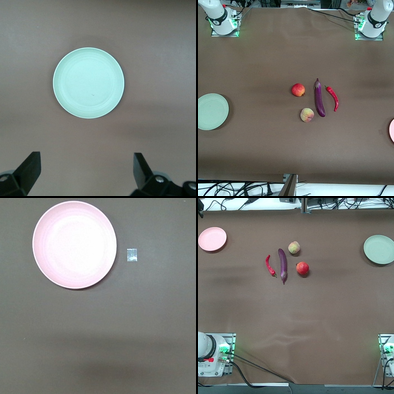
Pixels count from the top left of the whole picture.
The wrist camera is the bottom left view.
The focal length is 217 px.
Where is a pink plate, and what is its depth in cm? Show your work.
Position in the image: (74, 244)
Opposite edges: (74, 201), (74, 289)
Apparent size = 289 - 201 = 88 px
True size ≈ 20.0 cm
Depth = focal length · true size / apparent size = 217 · 20.0 / 88 = 49.3 cm
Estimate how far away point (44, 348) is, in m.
0.564
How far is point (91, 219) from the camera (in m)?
0.506
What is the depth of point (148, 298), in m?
0.537
